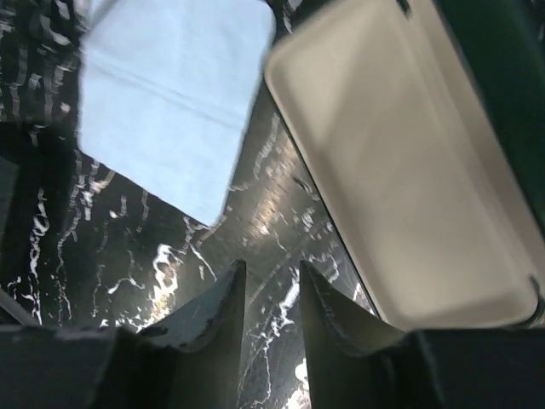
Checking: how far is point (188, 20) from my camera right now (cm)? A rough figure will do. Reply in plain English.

The camera is 19 centimeters from point (188, 20).

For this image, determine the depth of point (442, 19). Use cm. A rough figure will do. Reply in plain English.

It's about 14 centimeters away.

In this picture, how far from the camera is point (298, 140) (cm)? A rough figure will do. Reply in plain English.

18 centimeters or so.

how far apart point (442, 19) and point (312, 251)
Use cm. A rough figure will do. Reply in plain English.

Somewhere around 13 centimeters.

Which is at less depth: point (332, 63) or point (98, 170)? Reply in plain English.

Point (332, 63), by the look of it.

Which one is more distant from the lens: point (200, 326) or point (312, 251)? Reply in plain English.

Point (312, 251) is deeper.

